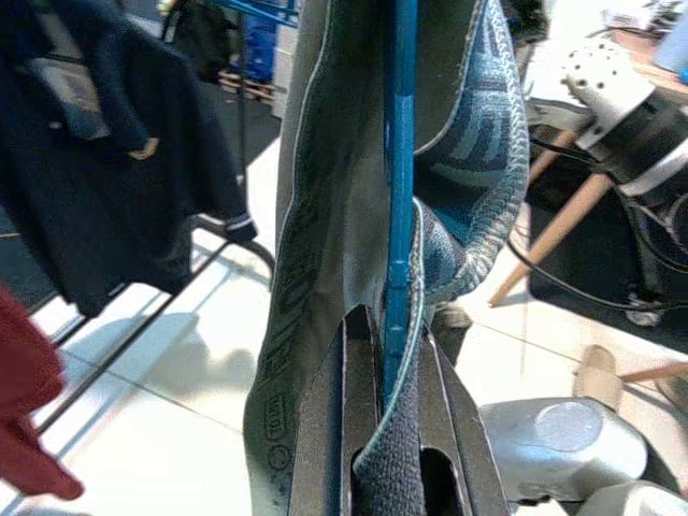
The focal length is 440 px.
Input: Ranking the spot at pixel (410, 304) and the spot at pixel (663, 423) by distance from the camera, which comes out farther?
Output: The spot at pixel (663, 423).
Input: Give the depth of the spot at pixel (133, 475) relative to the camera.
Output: About 83.4 centimeters.
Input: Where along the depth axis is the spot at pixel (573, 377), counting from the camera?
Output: About 115.7 centimeters.
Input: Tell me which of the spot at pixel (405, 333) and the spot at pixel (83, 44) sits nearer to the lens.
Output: The spot at pixel (405, 333).
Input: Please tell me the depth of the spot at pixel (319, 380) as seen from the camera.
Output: About 7.9 centimeters.
